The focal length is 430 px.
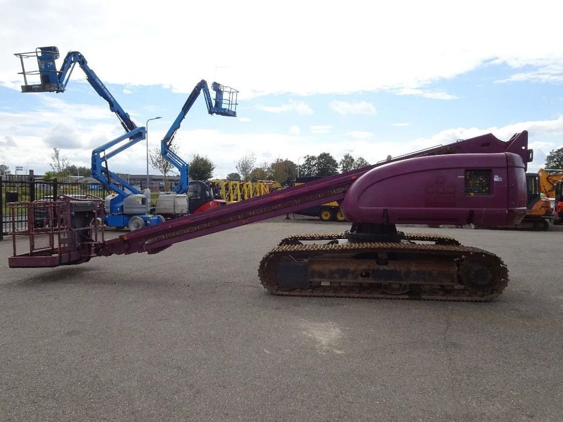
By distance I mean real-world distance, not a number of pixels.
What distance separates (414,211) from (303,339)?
2764mm

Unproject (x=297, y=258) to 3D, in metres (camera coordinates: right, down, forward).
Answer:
(0.26, 0.79, 7.05)

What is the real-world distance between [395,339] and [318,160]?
6609 cm

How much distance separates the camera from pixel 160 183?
66091 millimetres

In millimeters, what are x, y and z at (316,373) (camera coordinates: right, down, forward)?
(341, 1574, 4155)

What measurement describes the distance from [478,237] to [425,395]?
13.6 metres

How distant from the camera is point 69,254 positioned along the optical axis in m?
8.11

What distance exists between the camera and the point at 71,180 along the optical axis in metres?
41.7

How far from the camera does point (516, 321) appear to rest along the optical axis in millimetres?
5749

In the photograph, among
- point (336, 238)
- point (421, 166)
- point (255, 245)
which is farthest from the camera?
point (255, 245)

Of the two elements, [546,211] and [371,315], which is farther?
[546,211]

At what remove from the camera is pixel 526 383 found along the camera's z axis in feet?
13.1

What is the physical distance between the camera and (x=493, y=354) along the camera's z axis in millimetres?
4655

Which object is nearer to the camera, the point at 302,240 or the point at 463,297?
the point at 463,297

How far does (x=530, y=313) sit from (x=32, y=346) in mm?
6478

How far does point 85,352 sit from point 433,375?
3616 millimetres

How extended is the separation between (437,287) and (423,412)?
3561mm

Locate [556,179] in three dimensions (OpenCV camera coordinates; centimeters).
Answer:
(1582, -184, 2493)

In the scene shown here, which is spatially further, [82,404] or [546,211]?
[546,211]

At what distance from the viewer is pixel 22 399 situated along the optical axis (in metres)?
3.62

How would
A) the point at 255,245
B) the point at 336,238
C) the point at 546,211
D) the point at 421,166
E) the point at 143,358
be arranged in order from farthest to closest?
the point at 546,211 > the point at 255,245 > the point at 336,238 > the point at 421,166 > the point at 143,358

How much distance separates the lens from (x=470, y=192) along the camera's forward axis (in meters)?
6.46

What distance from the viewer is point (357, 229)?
25.1 ft
